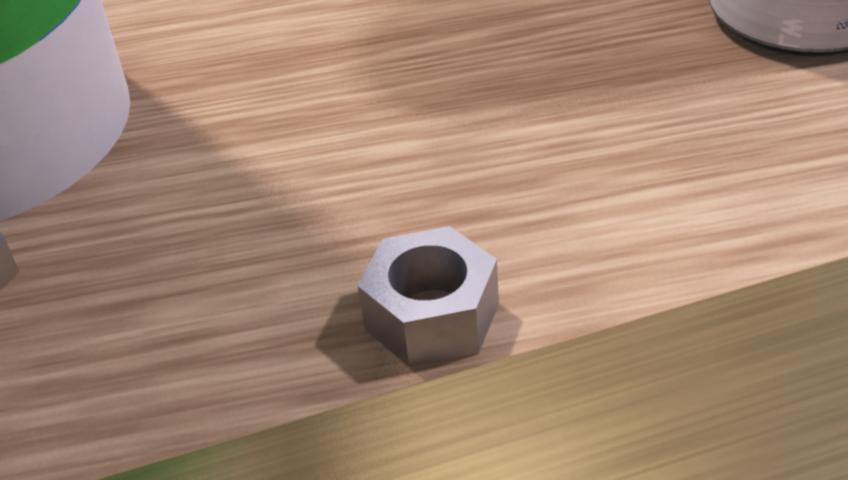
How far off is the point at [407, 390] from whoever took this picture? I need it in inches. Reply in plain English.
Somewhere near 8.6 in.
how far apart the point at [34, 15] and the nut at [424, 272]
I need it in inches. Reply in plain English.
4.3 in
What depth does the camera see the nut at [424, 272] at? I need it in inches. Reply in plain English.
About 9.8 in from the camera.
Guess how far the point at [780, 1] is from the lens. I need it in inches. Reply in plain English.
11.7 in, roughly.
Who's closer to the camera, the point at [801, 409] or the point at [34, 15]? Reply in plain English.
The point at [801, 409] is nearer.
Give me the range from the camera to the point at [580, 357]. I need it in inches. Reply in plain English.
The depth is 8.7 in.
